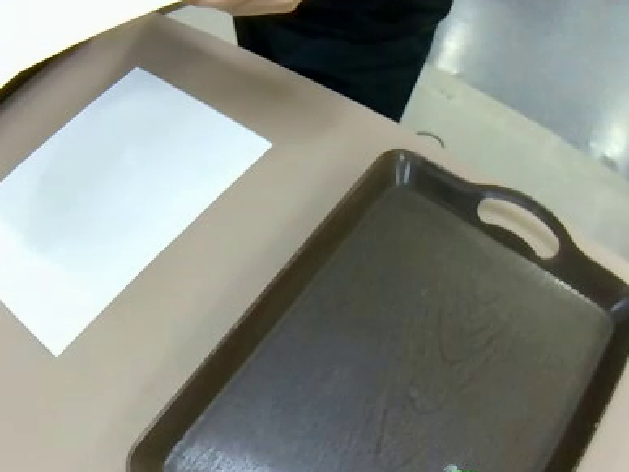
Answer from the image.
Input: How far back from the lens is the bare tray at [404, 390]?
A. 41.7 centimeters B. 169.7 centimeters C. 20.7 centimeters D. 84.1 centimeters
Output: A
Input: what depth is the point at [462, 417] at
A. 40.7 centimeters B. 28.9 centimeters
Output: A
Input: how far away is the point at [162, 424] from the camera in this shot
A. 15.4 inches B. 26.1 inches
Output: A
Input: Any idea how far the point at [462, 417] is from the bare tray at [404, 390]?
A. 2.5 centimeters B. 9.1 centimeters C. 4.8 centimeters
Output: C
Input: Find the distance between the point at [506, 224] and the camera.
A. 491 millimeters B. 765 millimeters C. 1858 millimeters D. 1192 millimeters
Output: A
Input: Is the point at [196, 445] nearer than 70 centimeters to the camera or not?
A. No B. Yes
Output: B
